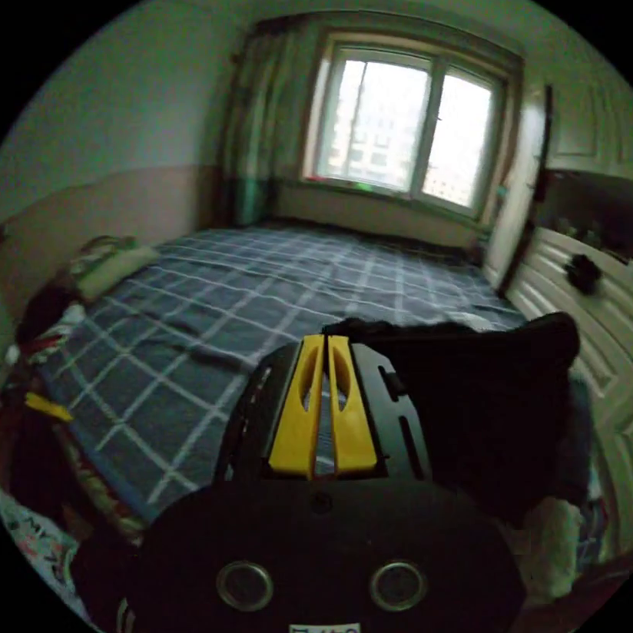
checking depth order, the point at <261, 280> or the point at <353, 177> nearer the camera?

The point at <261, 280>

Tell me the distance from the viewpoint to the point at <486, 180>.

Approximately 1.39m

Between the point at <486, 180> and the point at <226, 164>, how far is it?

Approximately 2.38m

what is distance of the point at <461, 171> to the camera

Approximately 1.49m

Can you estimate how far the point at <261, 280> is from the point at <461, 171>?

Approximately 2.05m

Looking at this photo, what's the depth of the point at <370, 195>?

Approximately 1.74m

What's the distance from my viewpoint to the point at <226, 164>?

Approximately 1.64m

